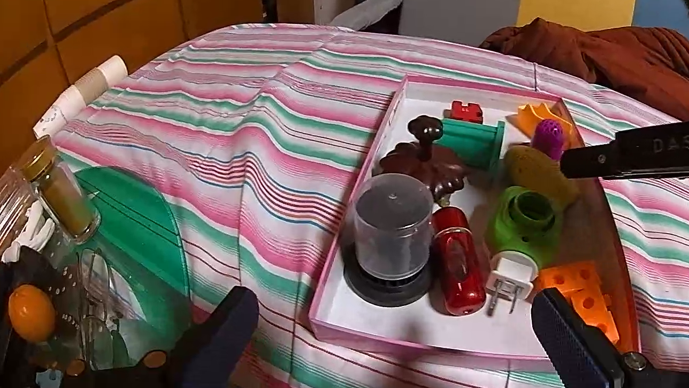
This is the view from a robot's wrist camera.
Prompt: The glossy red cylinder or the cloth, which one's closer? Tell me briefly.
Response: The glossy red cylinder is nearer the lens.

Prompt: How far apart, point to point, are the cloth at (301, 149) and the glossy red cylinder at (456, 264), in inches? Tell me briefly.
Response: approx 7.6 inches

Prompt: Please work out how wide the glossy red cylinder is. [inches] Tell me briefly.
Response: Probably around 0.9 inches.

